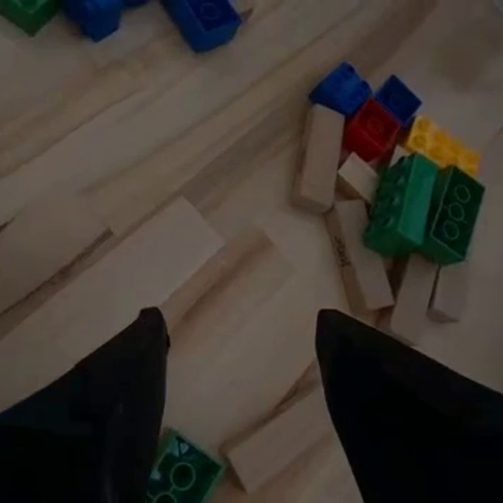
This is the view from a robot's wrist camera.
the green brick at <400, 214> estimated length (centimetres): 7
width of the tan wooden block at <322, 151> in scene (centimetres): 3
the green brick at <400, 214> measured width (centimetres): 4
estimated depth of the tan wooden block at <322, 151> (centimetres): 31
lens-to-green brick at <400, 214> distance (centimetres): 28
